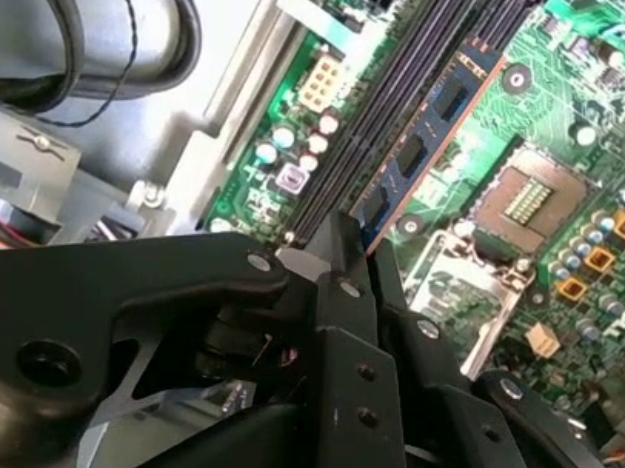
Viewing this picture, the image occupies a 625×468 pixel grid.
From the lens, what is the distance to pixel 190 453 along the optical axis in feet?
0.24

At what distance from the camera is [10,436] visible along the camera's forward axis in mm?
64

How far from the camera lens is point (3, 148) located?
0.702ft

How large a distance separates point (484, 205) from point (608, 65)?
73 millimetres

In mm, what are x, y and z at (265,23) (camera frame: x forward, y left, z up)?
(249, 19, 84)

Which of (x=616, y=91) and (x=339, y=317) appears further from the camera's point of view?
(x=616, y=91)

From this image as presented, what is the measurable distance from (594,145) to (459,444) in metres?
0.21

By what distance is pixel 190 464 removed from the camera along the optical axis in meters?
0.07

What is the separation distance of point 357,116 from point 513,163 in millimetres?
70

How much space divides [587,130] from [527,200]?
0.04 m

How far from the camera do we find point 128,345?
0.305 feet

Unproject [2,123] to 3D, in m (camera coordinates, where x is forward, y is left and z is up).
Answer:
(0.210, 0.105, 0.037)

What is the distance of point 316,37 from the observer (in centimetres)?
23.8

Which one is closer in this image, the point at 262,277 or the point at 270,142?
the point at 262,277

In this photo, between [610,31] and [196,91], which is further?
[196,91]

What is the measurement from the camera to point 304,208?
262 mm

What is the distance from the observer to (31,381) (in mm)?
67

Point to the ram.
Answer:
[431, 134]
